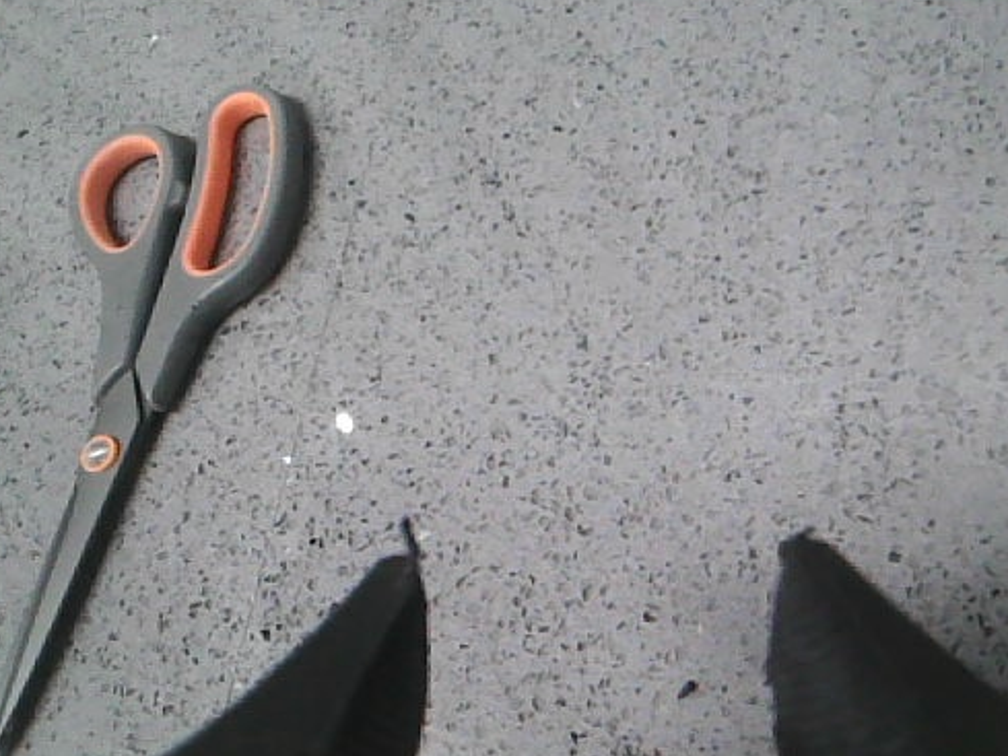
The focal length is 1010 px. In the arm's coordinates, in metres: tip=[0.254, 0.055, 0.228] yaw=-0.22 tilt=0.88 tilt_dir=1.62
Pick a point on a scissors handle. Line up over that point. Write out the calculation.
Scissors handle: at (203, 287)
Where the gripper would land: (777, 727)
Error right in the image ≈ -0.147 m
Error up in the image ≈ 0.125 m
Image right, in the arm's axes = (cos(yaw), sin(yaw)) = (cos(-0.22), sin(-0.22)) = (0.976, -0.218)
Image up, in the arm's axes = (-sin(yaw), cos(yaw)) = (0.218, 0.976)
Move = error right × image right + error up × image up = -0.147 × (0.976, -0.218) + 0.125 × (0.218, 0.976) = (-0.116, 0.154) m
Goal = tip + move = (0.254, 0.055) + (-0.116, 0.154) = (0.138, 0.209) m
Length of the move = √((-0.116)² + 0.154²) = 0.193 m
Lined up to begin with (within 0.02 m)? 0.193 ≥ 0.02, so no
